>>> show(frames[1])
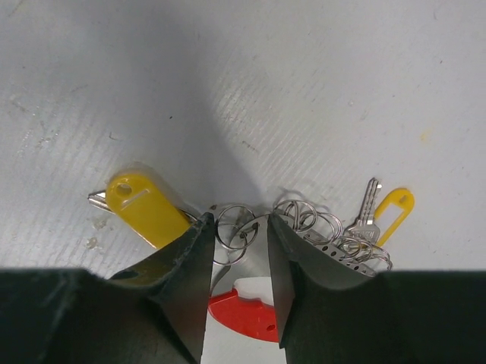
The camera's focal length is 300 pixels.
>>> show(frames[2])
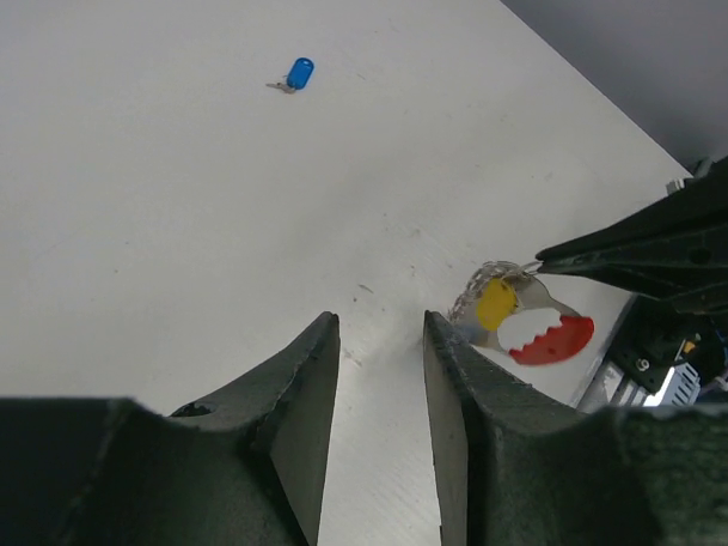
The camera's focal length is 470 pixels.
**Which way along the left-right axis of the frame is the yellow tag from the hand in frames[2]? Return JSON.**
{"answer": "right"}

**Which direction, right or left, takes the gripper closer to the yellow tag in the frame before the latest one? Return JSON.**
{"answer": "left"}

